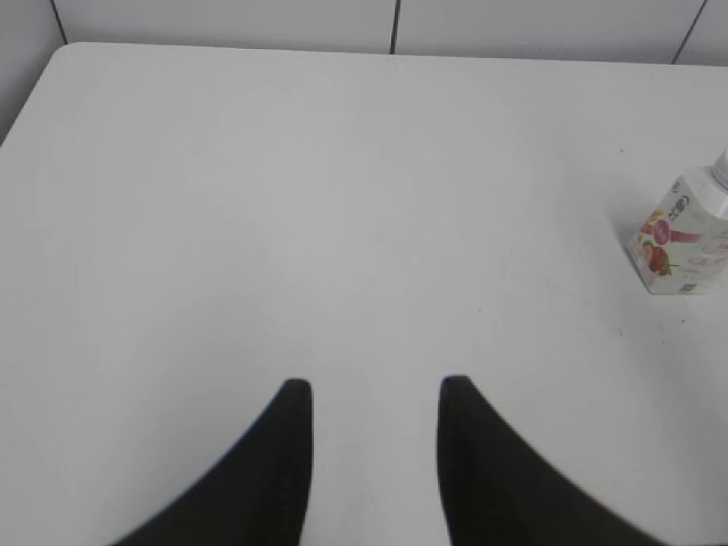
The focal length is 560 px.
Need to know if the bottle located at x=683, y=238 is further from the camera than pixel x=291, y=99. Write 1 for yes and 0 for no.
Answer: 0
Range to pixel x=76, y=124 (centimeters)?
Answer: about 55 cm
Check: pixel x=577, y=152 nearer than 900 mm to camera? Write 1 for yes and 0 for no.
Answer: 1
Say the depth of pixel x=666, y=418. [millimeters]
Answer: about 384 mm
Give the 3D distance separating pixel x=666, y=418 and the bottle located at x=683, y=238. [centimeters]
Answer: about 13 cm
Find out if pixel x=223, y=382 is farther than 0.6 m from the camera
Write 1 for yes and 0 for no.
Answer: 0
